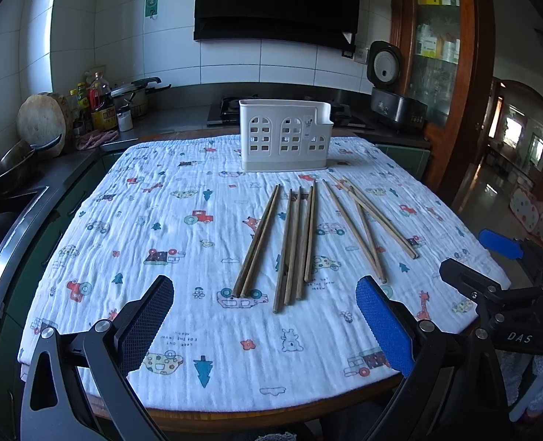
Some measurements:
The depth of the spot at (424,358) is 50 mm.
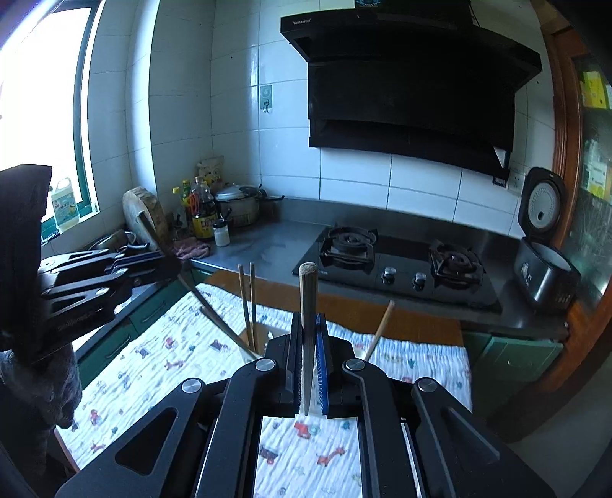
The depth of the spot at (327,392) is 72 mm.
